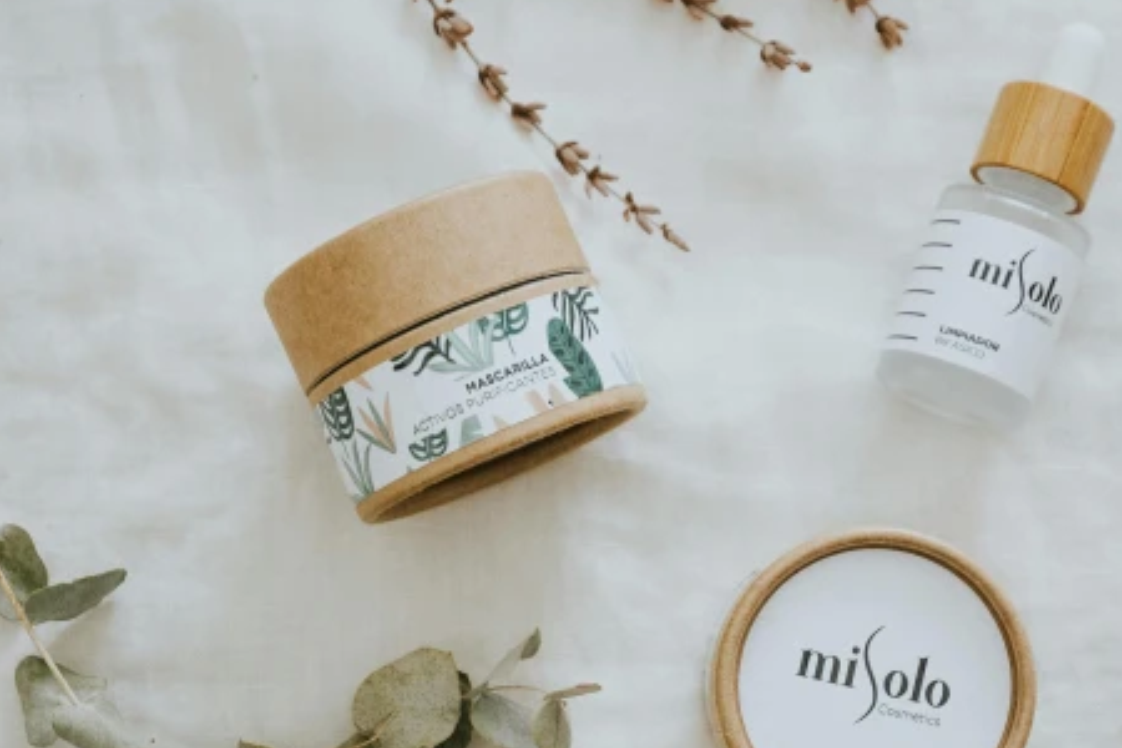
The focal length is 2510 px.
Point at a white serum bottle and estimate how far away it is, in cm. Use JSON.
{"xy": [1003, 248], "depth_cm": 50.5}
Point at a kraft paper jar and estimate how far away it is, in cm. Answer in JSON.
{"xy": [455, 342], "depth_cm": 47.9}
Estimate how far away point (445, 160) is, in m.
0.534
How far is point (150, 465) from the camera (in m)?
0.536
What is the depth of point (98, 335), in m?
0.536
